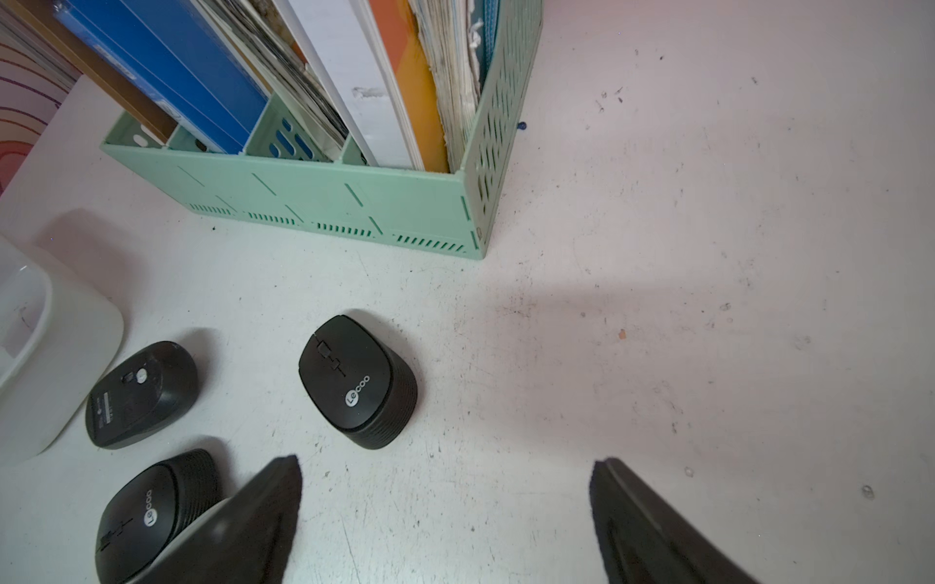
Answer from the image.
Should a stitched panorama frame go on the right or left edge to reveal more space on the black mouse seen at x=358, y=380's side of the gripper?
left
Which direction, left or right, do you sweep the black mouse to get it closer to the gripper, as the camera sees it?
right
